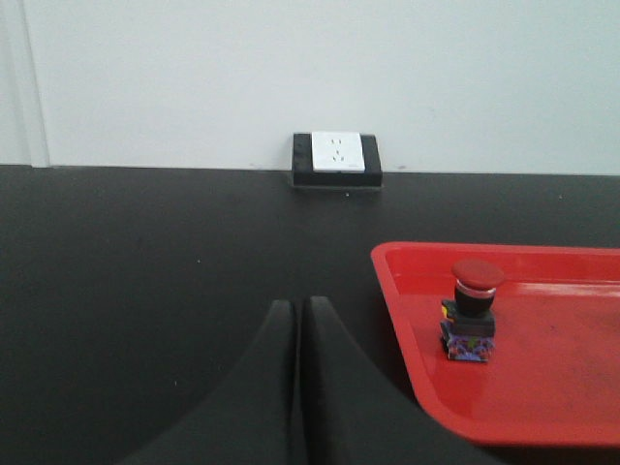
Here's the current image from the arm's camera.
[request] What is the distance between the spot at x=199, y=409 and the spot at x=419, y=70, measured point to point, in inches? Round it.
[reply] 32
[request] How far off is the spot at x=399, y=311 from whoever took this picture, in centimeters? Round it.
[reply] 40
